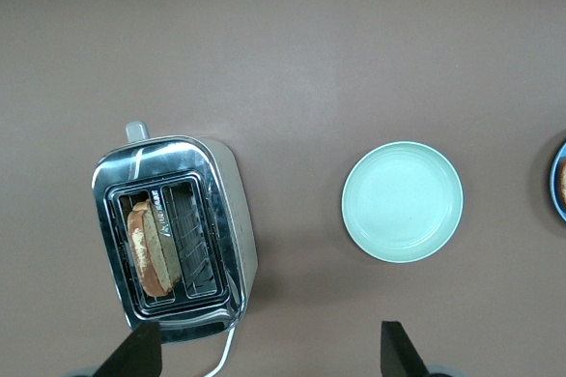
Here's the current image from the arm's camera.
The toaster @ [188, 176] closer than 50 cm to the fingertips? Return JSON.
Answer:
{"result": true}
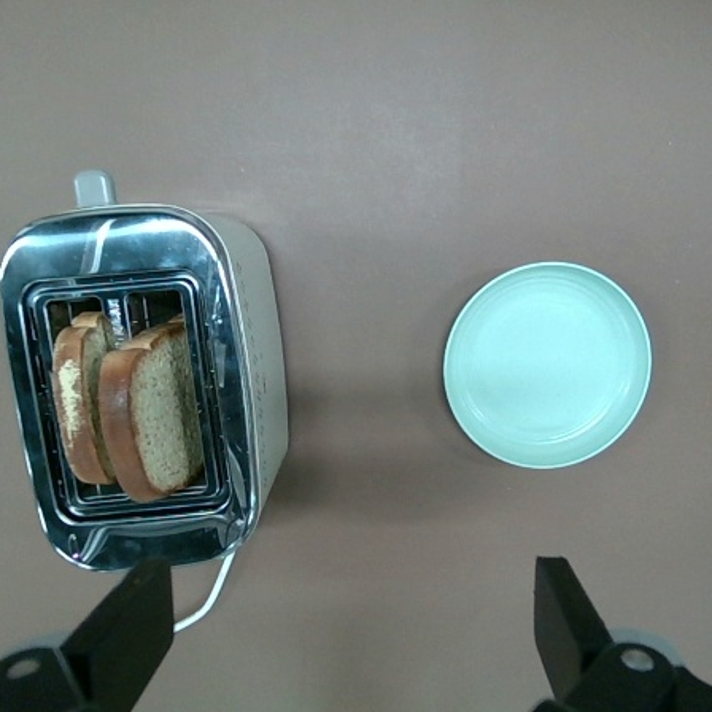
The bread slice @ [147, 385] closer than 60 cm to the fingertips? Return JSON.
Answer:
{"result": true}
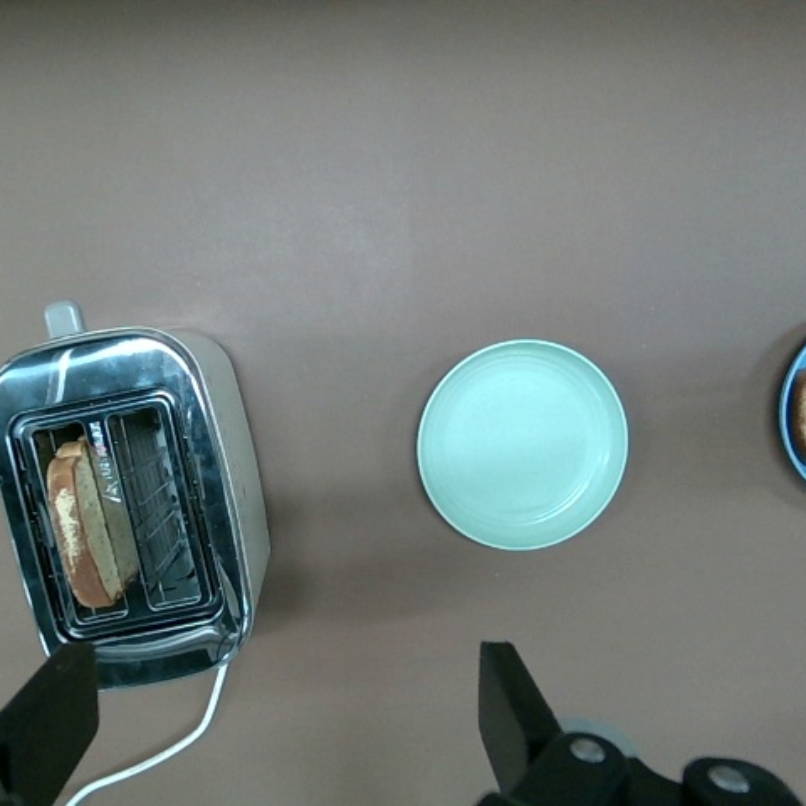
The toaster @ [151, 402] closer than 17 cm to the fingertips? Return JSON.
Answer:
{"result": false}
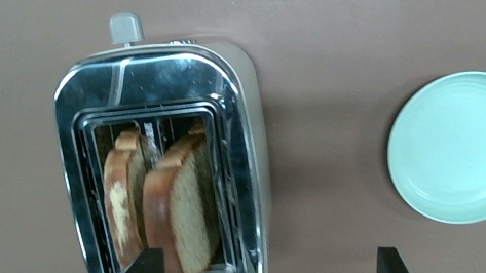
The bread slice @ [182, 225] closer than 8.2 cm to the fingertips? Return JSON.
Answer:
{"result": false}
